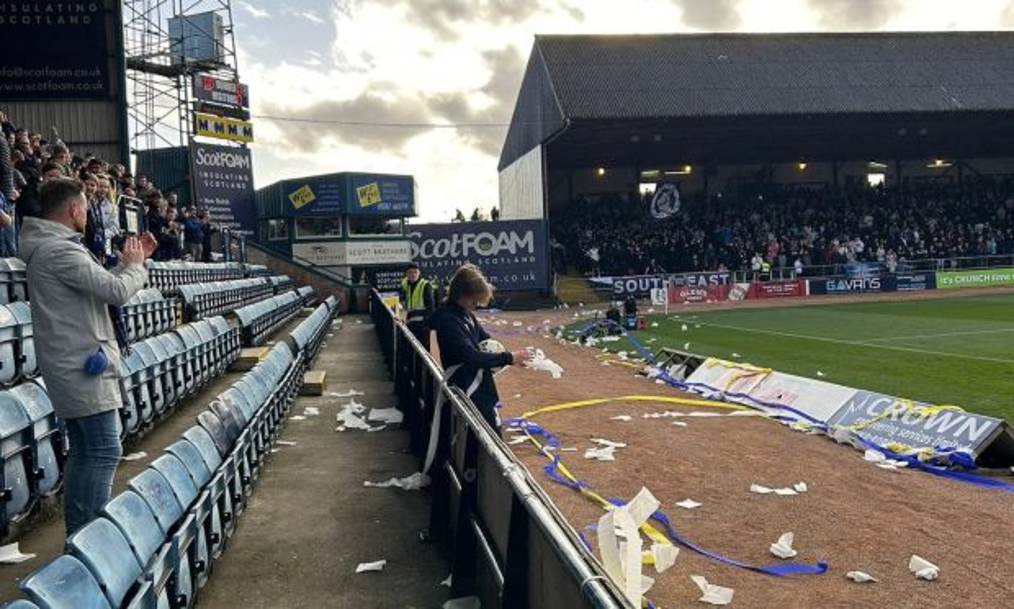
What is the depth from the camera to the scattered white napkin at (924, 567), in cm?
547.3
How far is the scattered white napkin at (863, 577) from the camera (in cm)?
535.5
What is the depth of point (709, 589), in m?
5.10
